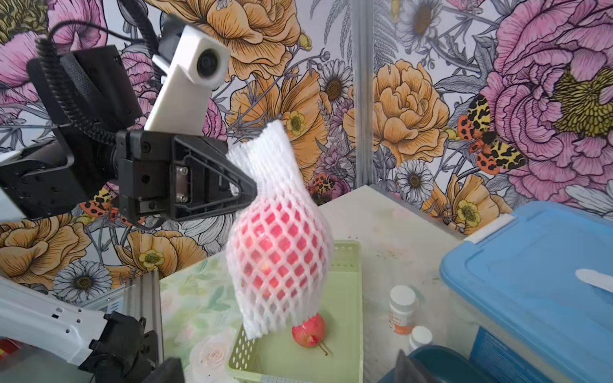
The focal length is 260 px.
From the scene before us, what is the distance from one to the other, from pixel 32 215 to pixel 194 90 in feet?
0.71

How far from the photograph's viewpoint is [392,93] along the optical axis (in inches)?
29.73

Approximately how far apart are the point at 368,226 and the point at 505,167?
31.8 centimetres

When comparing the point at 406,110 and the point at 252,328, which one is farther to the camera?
the point at 406,110

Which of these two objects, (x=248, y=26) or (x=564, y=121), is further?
(x=248, y=26)

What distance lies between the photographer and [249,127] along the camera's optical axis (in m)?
0.70

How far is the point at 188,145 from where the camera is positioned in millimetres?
209

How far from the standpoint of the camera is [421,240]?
66.8cm

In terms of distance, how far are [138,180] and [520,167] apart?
0.64 m

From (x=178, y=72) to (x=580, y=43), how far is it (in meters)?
0.55

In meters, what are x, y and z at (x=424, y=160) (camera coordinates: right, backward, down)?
(0.309, -0.733, -0.072)

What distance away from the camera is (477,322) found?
36.1cm

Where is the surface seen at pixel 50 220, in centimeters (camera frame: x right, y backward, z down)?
(-56.8, -54.4, 6.1)

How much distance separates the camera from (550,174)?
50.6 centimetres

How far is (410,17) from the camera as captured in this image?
647 mm

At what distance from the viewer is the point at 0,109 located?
46.0cm

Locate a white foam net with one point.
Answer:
(278, 257)

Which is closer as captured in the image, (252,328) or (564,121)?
(252,328)
